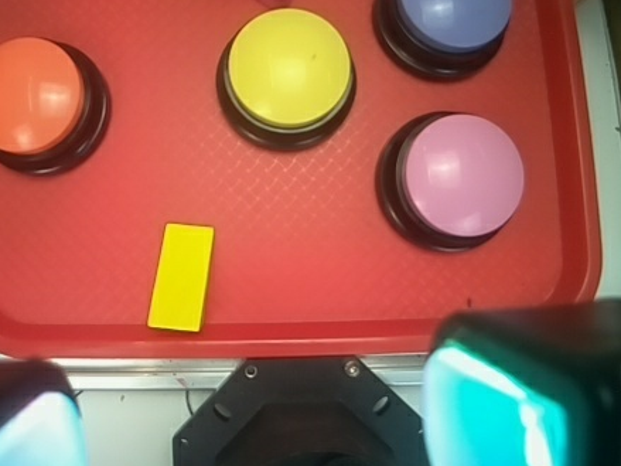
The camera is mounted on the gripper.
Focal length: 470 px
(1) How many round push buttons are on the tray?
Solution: There are four round push buttons.
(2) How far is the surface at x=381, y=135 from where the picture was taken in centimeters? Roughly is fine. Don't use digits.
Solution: Thirty centimetres.
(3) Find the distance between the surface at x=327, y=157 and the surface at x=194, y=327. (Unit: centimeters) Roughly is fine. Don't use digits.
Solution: Thirteen centimetres.
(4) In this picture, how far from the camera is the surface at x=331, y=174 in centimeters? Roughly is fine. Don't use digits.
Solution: Thirty centimetres.
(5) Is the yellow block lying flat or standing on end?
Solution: lying flat
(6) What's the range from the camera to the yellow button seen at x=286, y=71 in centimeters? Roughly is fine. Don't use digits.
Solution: Twenty-seven centimetres.
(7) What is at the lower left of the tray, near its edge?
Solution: a yellow rectangular block
